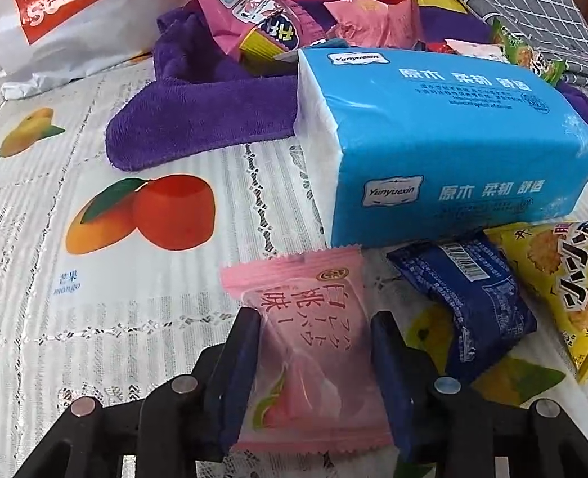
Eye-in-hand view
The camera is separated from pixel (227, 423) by 7 centimetres.
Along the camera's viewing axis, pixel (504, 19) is 29 centimetres out.
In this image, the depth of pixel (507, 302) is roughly 11 centimetres.
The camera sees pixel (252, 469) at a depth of 9 centimetres.
